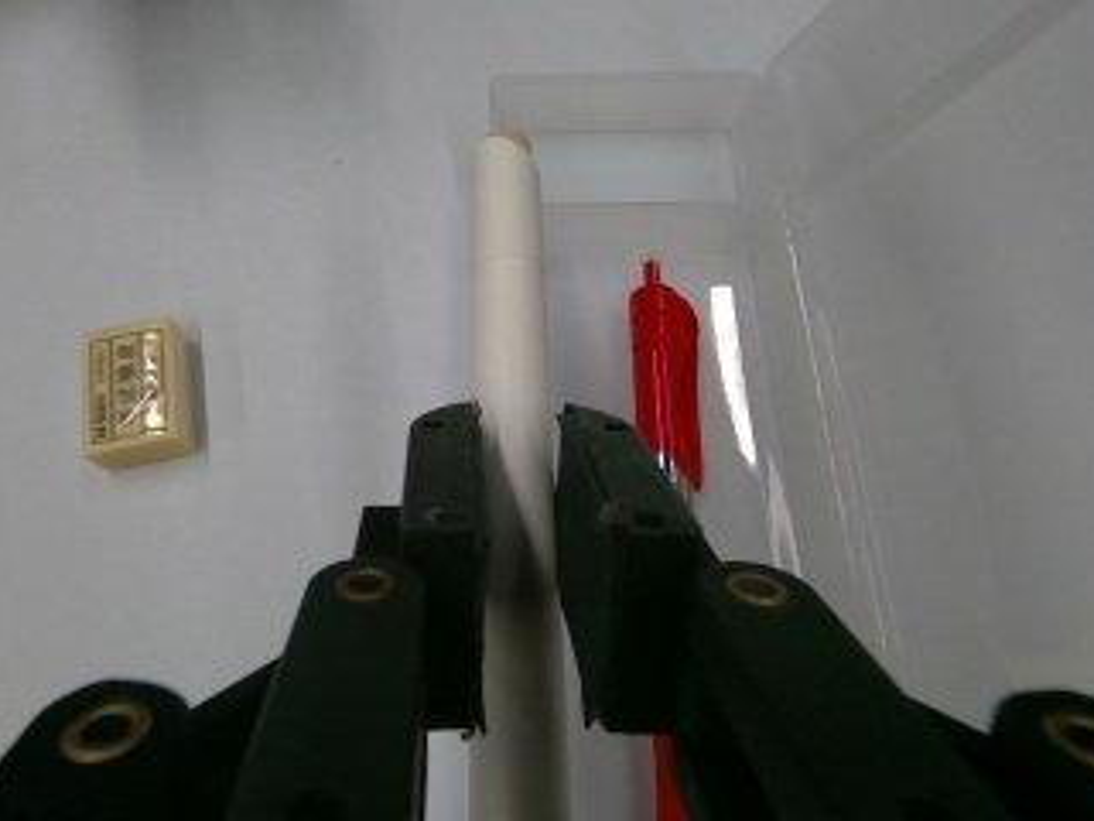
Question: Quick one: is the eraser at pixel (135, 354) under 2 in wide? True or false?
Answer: true

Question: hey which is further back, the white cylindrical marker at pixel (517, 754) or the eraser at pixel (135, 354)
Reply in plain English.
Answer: Measured from the camera, the farther of the white cylindrical marker at pixel (517, 754) and the eraser at pixel (135, 354) is the eraser.

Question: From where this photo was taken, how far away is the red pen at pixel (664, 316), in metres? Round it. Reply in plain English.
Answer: The z-distance from the camera to the red pen at pixel (664, 316) is 0.18 m.

